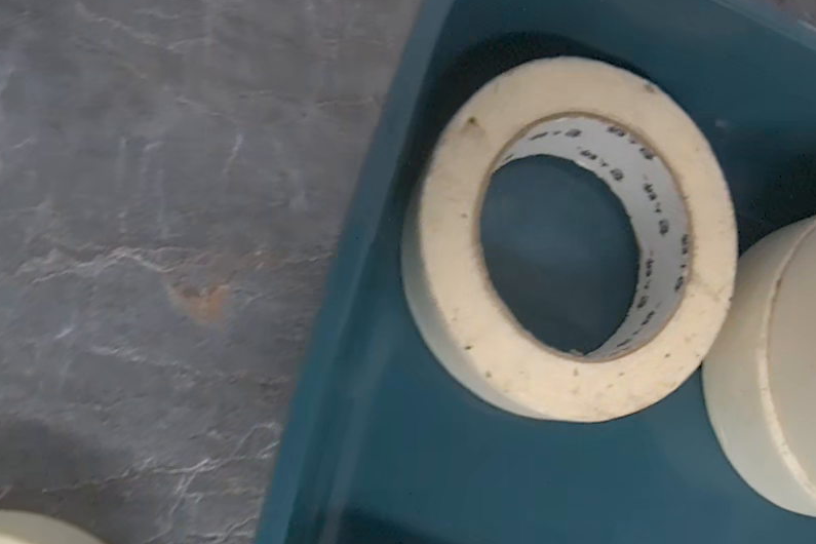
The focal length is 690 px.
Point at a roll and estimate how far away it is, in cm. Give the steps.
Pixel: (570, 109)
Opposite edges: (505, 410), (643, 79)
Span in the image = √((643 - 505)² + (410 - 79)²) = 359 px
True span ≈ 11.7 cm
Depth = focal length · true span / span in the image = 690 · 11.7 / 359 = 22.5 cm
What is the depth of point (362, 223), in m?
0.184
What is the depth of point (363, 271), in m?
0.184
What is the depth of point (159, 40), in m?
0.248
